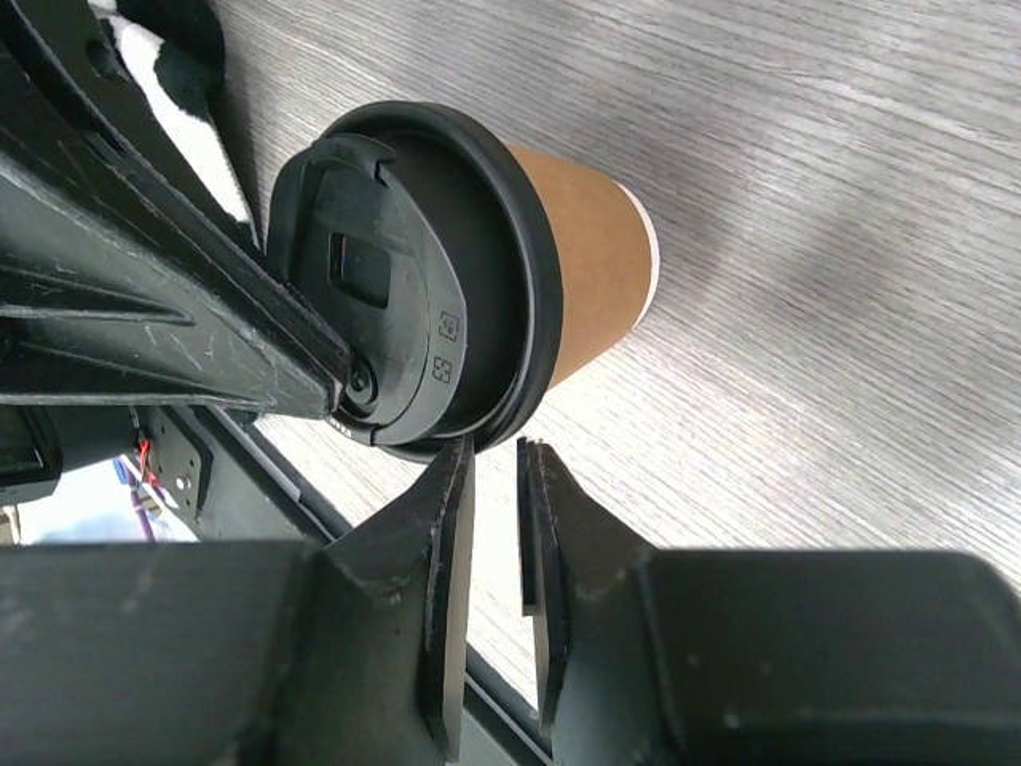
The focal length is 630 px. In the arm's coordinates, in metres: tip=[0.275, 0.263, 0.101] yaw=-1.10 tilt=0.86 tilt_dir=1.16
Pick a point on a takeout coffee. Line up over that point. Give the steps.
Takeout coffee: at (591, 272)
Going straight down, the gripper lands at: (656, 384)
Offset right in the picture: about 0.008 m (measured in the arm's xy plane; from this camera angle, the point appears left of the landing spot)
Offset up in the picture: about 0.043 m
Picture right, in the arm's axes = (cos(yaw), sin(yaw)) = (cos(-1.10), sin(-1.10)) = (0.454, -0.891)
Picture up, in the arm's axes = (-sin(yaw), cos(yaw)) = (0.891, 0.454)
Move = offset right * picture right + offset up * picture up = 0.008 * (0.454, -0.891) + 0.043 * (0.891, 0.454) = (0.042, 0.012) m
New position = tip + move = (0.275, 0.263) + (0.042, 0.012) = (0.317, 0.275) m
Distance to move = sqrt(0.042^2 + 0.012^2) = 0.044 m
Lined up to begin with (within 0.02 m)? 0.044 >= 0.02, so no
